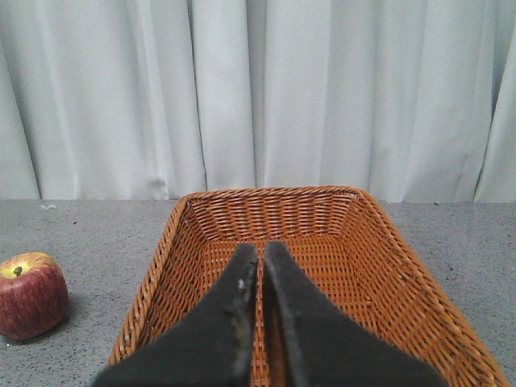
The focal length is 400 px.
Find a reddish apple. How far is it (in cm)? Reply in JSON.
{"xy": [33, 285], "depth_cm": 34.5}
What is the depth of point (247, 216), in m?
0.51
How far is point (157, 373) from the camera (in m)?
0.05
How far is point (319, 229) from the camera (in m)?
0.51
